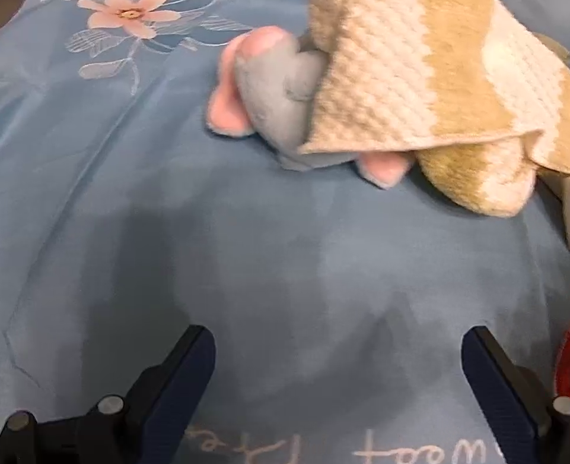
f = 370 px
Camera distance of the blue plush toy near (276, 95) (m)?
0.163m

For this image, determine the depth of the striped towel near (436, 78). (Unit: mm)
124mm

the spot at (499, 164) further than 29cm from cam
no

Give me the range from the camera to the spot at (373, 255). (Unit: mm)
173mm

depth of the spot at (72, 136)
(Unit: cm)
18.6cm

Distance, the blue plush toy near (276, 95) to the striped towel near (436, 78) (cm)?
7.4cm

